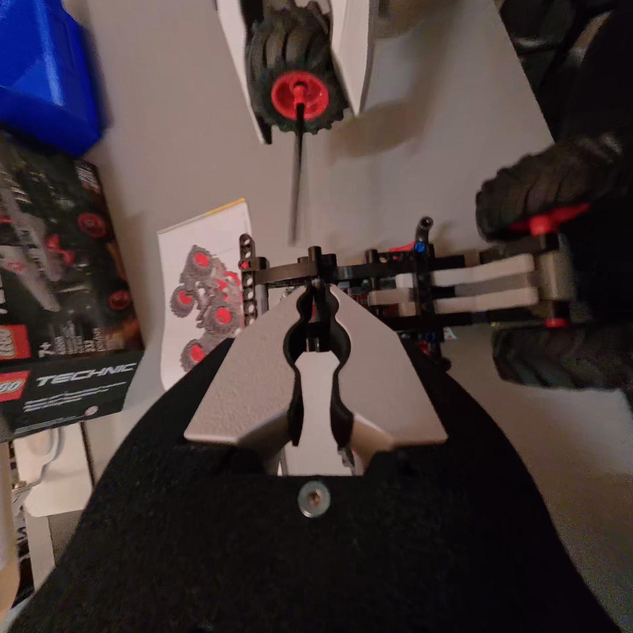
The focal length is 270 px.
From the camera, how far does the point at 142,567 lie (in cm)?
4.2

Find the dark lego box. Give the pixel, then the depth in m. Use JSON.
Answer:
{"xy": [51, 274], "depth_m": 0.263}

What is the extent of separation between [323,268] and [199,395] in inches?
3.75

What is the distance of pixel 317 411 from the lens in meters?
0.245

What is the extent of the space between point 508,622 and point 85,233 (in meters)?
0.424

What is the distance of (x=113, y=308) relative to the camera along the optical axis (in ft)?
1.004

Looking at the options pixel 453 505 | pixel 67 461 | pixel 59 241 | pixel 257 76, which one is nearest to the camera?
pixel 453 505

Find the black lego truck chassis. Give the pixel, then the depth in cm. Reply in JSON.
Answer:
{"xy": [376, 274], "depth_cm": 15.1}

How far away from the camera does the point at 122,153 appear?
1.109 ft

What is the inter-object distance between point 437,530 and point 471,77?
287mm

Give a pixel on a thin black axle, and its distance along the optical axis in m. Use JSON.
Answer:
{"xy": [296, 178], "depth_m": 0.226}

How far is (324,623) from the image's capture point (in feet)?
0.122

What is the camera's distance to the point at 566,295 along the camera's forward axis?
0.394 ft

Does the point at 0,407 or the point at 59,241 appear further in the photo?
the point at 59,241

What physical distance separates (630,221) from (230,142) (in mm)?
327

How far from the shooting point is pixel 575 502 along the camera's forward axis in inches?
7.05

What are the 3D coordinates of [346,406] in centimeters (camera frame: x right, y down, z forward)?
(0.8, 2.4, 7.2)

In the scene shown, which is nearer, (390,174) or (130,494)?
(130,494)

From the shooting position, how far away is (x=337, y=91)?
0.135 m

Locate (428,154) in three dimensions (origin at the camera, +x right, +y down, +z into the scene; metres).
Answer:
(0.090, -0.130, 0.214)
